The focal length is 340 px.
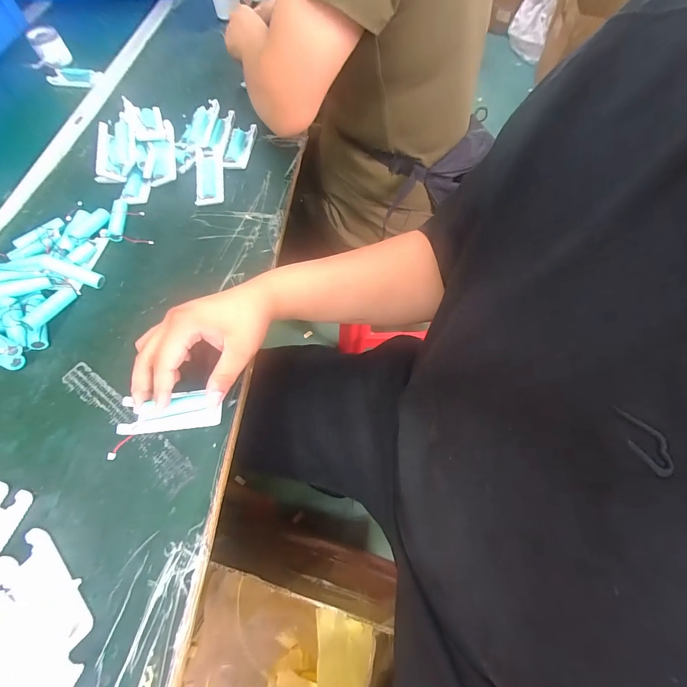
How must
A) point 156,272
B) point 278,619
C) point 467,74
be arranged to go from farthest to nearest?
1. point 278,619
2. point 467,74
3. point 156,272

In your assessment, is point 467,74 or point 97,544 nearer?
point 97,544

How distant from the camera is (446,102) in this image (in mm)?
508

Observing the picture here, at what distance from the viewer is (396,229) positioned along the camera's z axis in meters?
0.642

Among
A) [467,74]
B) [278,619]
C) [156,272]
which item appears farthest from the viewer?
[278,619]

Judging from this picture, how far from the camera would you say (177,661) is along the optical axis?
0.272 meters

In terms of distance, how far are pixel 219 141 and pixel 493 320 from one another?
1.784 feet

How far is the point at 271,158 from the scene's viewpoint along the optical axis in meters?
0.543

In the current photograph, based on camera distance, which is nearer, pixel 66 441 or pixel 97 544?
pixel 97 544

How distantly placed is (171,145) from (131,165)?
7.3cm

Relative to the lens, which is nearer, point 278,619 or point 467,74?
point 467,74

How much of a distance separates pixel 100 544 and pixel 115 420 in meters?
0.116

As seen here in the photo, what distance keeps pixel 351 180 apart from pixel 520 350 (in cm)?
48.9

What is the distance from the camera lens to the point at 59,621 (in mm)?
276

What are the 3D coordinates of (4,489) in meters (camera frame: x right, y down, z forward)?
(-0.330, 0.142, 0.331)

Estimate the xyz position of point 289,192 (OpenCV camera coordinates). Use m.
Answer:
(-0.080, -0.224, 0.505)

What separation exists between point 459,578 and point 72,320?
506 millimetres

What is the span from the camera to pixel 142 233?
0.484 m

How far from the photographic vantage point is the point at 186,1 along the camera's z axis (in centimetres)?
87.9

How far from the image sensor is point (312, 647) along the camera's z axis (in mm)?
544

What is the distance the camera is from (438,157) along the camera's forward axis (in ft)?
1.843

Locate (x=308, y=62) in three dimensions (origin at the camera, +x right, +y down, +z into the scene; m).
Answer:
(-0.043, -0.348, 0.421)

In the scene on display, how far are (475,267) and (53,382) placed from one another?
0.468 metres
